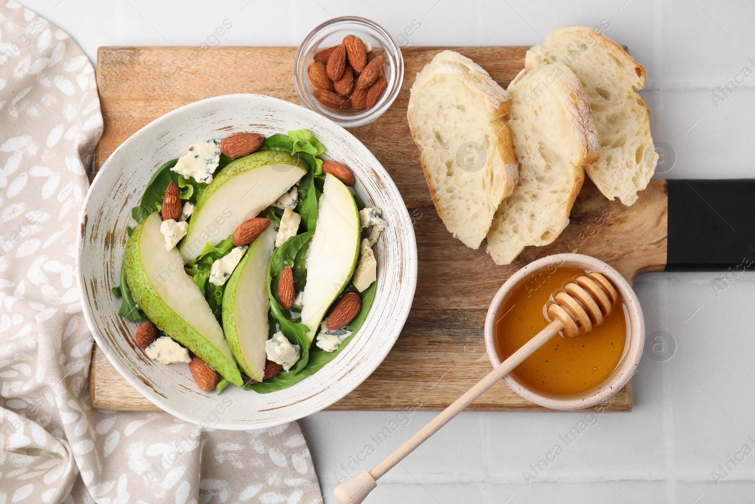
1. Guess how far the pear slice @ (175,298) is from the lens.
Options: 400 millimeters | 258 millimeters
400 millimeters
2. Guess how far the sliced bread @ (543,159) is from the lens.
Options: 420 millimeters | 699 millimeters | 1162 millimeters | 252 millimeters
420 millimeters
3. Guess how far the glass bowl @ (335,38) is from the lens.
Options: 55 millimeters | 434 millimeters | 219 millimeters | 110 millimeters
434 millimeters
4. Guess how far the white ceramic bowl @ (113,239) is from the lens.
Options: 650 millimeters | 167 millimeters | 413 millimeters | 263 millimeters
413 millimeters
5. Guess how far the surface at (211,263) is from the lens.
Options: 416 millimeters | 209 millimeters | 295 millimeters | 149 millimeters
416 millimeters
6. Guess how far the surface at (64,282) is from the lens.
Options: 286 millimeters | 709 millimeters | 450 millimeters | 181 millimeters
450 millimeters
